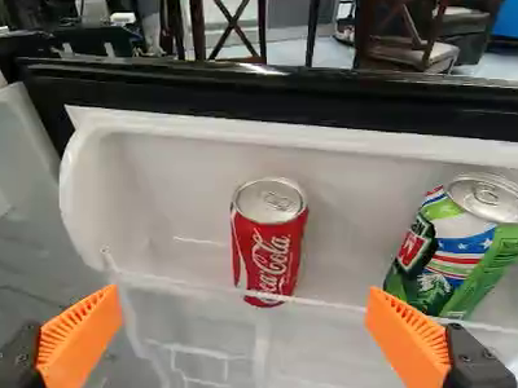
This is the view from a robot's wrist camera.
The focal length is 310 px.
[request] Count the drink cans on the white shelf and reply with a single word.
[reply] Two
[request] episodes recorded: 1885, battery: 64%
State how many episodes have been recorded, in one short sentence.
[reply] 1885 episodes have been recorded.
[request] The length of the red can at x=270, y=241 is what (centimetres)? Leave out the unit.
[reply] 9.1
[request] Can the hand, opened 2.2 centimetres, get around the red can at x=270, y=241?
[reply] No
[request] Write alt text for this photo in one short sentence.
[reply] An orange-fingered gripper faces a white door shelf holding a red Coca-Cola can and a green patterned can.
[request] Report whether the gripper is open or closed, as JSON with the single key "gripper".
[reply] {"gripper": "open"}
